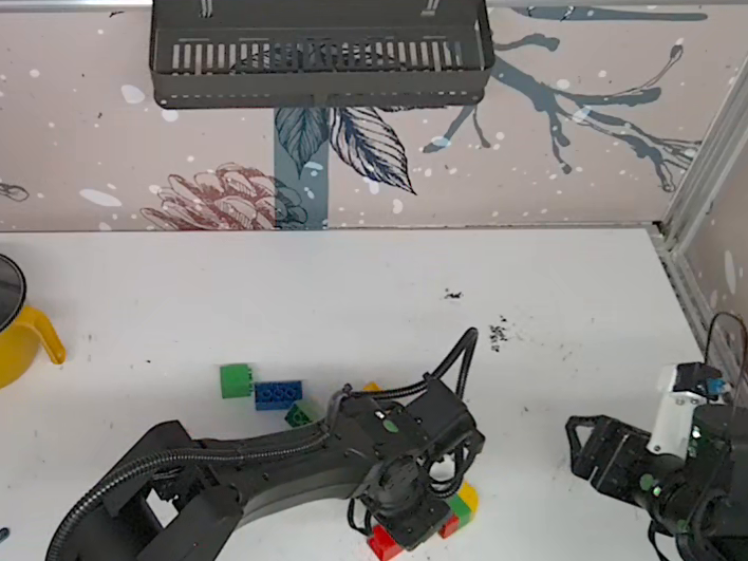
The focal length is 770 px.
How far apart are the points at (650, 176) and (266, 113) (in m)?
0.611
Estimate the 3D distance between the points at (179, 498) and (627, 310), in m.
0.836
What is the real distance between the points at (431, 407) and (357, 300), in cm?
41.6
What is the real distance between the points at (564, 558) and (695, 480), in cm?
30.7
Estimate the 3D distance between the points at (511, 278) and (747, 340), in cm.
32.7
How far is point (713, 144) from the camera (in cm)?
113.5
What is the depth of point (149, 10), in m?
0.919
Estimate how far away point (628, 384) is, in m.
1.049
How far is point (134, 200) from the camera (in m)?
1.230
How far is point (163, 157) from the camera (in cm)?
116.8
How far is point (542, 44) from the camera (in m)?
1.035
